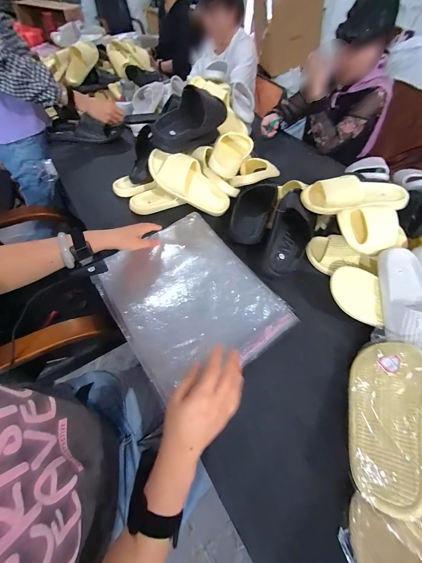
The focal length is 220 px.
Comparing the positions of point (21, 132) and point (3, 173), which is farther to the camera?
point (3, 173)

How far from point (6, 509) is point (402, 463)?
43.8 cm

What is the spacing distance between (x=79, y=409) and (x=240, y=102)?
119.5 centimetres

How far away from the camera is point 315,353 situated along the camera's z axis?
0.473 meters

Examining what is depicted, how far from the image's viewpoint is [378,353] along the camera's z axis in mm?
405

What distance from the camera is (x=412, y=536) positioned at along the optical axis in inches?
9.92

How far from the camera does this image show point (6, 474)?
20.8cm

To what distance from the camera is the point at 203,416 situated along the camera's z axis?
0.291 m

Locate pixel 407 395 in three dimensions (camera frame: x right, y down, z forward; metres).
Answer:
(0.300, 0.174, 0.341)

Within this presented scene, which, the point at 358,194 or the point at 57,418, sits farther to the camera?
the point at 358,194

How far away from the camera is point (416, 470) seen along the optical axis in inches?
10.95

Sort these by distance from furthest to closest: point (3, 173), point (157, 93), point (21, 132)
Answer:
1. point (3, 173)
2. point (157, 93)
3. point (21, 132)

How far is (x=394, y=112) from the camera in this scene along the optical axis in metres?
1.193

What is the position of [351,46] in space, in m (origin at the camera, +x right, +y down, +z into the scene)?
(0.497, -0.830, 0.790)

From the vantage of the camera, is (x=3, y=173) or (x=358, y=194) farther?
(x=3, y=173)

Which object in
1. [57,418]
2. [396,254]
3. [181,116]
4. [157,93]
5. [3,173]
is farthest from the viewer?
[3,173]

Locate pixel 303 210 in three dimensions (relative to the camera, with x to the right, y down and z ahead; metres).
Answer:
(0.236, -0.181, 0.569)

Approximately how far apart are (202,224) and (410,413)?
1.769 feet

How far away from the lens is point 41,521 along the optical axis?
0.710 ft

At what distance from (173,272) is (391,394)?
0.458 m

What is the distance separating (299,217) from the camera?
1.836 feet

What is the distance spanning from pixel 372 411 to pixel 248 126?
1054mm

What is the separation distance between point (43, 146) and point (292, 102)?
1.100 meters
